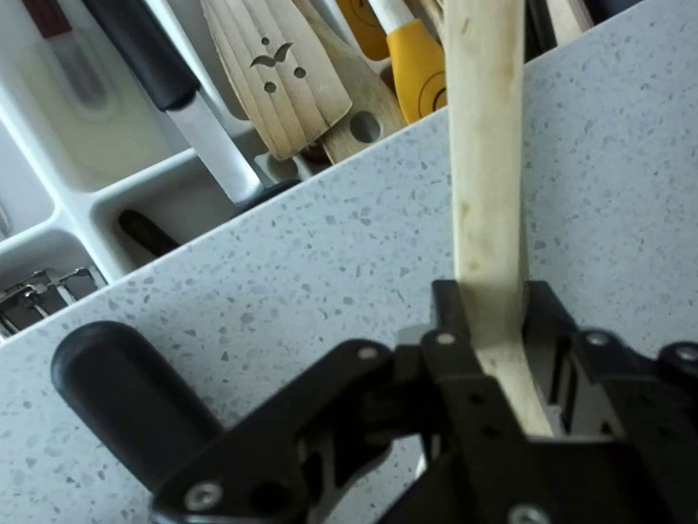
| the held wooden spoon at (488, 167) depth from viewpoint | 0.151 m. |
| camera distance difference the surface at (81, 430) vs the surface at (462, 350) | 0.065 m. |
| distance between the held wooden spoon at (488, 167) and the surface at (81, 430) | 0.159 m. |
